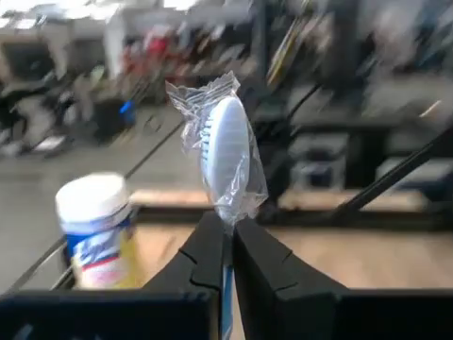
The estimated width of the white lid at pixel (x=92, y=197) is 10.5 cm.
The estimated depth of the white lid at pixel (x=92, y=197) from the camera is 44.1 cm.
